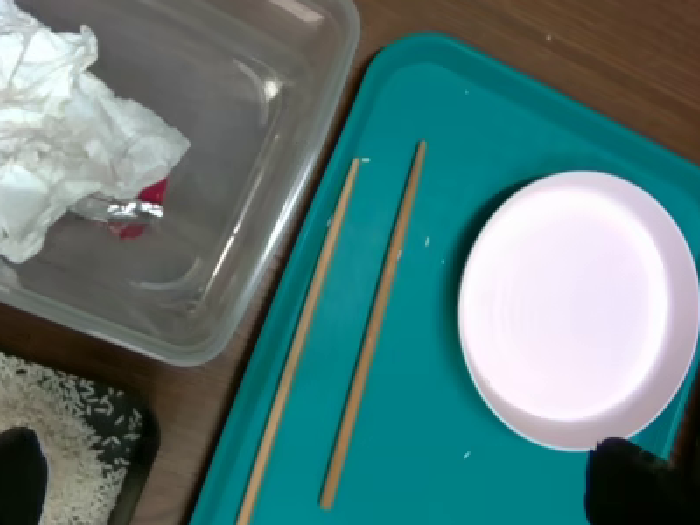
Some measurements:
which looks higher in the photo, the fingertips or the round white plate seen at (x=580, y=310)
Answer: the round white plate seen at (x=580, y=310)
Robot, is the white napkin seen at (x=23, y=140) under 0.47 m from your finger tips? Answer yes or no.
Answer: yes
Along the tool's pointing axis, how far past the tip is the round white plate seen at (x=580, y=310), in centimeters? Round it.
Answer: 27
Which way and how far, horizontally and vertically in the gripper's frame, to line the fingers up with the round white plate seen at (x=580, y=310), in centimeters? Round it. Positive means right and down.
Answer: 18, 13
